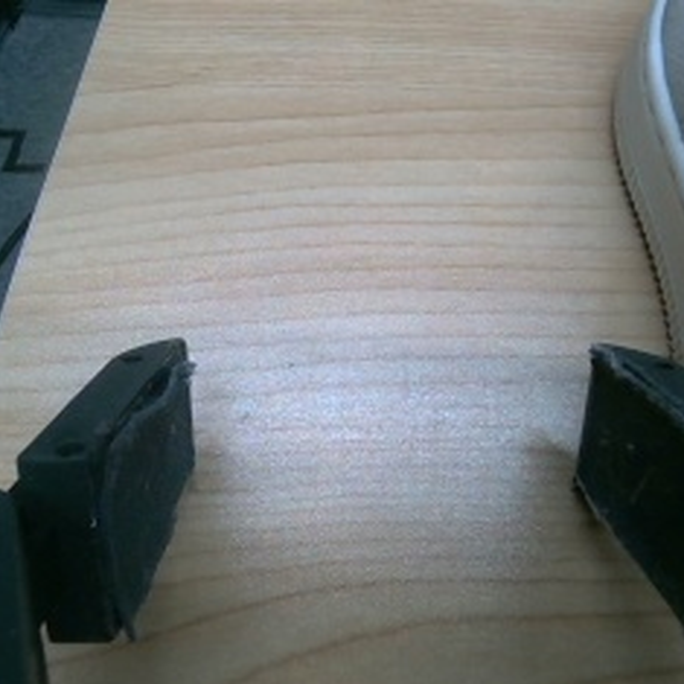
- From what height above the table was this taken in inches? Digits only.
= 4.1
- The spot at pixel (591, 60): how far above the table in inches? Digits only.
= 0.0
